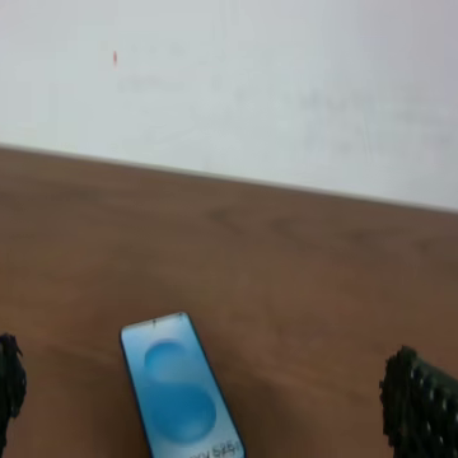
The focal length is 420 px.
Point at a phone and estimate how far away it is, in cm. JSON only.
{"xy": [187, 419], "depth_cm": 35.4}
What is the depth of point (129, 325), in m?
0.432
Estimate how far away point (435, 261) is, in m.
0.548
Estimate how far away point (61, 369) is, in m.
0.387
